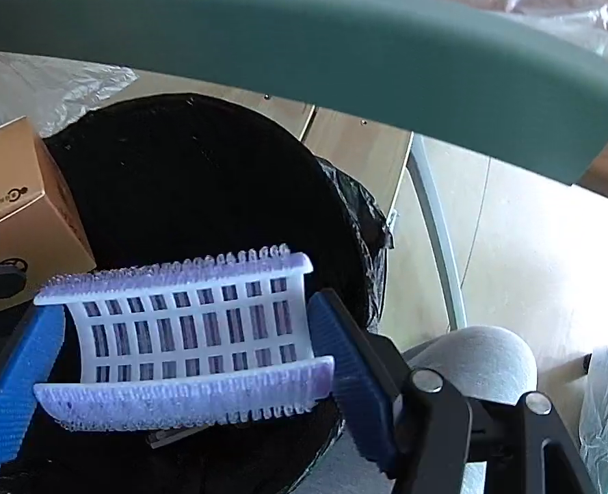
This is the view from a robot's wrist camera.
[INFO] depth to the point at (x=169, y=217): 29.3 cm
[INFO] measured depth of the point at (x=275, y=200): 23.2 cm
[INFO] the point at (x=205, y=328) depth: 10.3 cm
